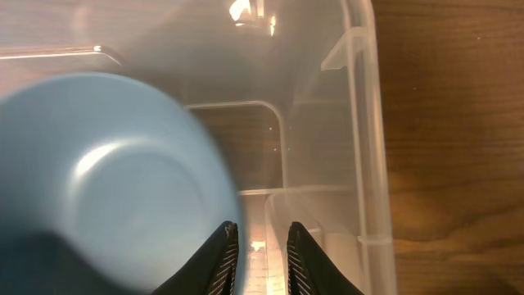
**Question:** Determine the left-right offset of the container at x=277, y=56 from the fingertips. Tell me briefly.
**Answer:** Maybe 1.3 cm right.

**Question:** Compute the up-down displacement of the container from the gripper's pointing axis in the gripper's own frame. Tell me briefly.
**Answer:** About 4.9 cm up.

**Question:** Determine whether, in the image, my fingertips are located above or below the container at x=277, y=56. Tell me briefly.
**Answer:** The fingertips appear below the container at x=277, y=56 in the image.

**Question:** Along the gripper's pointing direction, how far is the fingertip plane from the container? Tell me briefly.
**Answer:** I'd say 14.9 cm.

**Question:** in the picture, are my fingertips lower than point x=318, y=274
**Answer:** No.

